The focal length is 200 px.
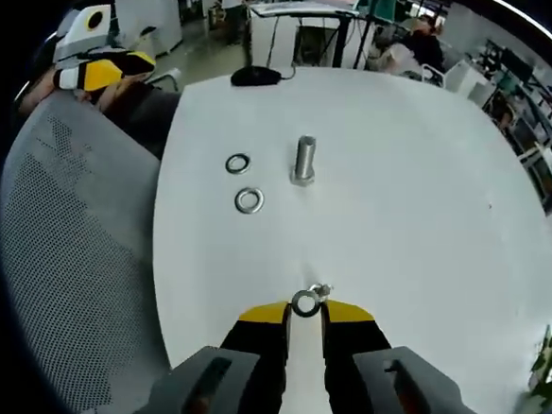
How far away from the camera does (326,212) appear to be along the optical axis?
0.24 m

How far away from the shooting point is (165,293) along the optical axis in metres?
0.20

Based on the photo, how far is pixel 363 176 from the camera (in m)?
0.26

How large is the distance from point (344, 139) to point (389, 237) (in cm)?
17.3

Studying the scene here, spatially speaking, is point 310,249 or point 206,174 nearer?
point 310,249

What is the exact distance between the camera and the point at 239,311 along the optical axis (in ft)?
0.62

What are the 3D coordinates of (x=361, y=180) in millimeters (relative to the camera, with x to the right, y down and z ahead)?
(120, -39, 261)

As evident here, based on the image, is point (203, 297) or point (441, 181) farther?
point (441, 181)

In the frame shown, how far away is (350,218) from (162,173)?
287mm

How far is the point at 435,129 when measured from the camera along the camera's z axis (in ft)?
1.09

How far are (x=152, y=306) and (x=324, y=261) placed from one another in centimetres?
23.4

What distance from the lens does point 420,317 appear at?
0.17m

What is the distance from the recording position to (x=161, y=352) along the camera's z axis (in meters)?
0.18

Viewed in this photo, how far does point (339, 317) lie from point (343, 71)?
1.907 feet

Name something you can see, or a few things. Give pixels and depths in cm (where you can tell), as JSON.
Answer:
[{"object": "small silver metal washer", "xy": [306, 303]}, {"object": "upright threaded steel stud", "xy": [304, 159], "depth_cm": 22.0}, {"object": "white tabletop", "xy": [407, 205], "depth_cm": 24.0}]

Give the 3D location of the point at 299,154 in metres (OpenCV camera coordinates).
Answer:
(0.025, -0.059, 0.219)

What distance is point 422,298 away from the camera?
179 millimetres

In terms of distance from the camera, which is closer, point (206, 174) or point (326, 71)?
point (206, 174)
